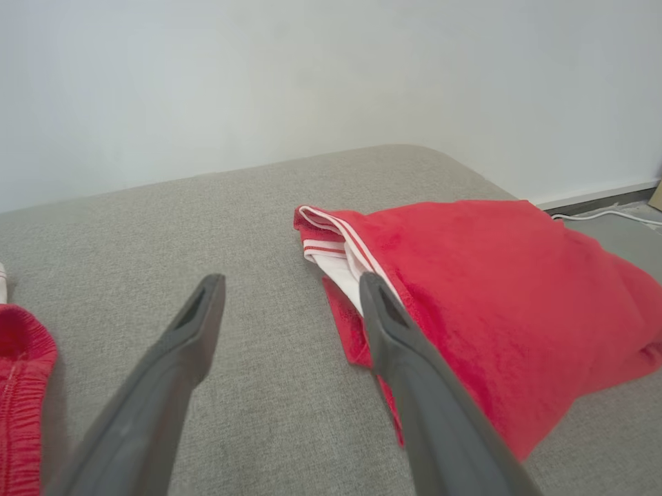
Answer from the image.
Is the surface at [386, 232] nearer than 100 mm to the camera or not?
no
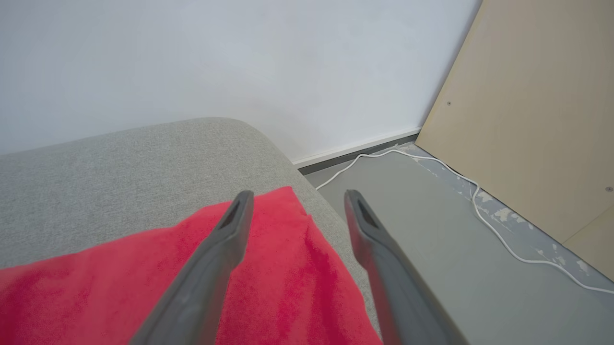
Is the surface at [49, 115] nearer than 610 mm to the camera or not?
yes
